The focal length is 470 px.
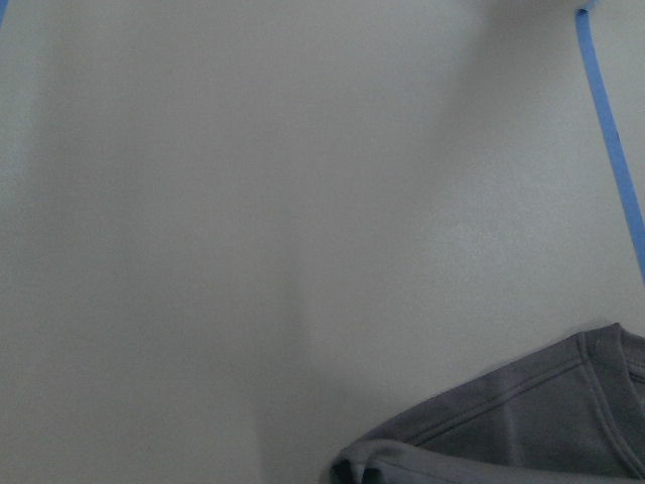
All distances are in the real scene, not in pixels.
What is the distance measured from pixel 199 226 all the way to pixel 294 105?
0.324 feet

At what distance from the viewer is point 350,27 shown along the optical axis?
1.053 feet

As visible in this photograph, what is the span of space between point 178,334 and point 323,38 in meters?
0.213

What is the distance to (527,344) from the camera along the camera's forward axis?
0.800 ft

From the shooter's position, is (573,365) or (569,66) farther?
(569,66)

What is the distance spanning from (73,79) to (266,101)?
0.125 metres

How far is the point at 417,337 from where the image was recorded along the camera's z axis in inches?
9.60

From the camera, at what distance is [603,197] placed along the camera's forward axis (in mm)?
278

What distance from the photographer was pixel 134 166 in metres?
0.277

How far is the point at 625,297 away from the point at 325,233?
0.168 meters

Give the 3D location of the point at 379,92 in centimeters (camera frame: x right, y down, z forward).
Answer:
(3.6, -9.8, 30.1)

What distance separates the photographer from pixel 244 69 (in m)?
0.305

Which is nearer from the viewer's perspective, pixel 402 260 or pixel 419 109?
pixel 402 260

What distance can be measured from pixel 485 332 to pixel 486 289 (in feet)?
0.076

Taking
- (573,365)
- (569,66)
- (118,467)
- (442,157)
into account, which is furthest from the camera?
(569,66)

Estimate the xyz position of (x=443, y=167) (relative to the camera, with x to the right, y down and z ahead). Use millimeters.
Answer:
(73, -46, 282)

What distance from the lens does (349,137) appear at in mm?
288

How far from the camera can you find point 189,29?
316 mm

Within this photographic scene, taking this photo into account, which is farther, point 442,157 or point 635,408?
point 442,157

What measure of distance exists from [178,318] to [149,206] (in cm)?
6.9

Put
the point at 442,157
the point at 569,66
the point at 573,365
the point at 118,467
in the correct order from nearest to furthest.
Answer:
1. the point at 118,467
2. the point at 573,365
3. the point at 442,157
4. the point at 569,66

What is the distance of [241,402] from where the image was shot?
23.0 centimetres

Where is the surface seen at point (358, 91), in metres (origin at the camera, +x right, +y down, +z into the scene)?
(0.023, -0.099, 0.301)
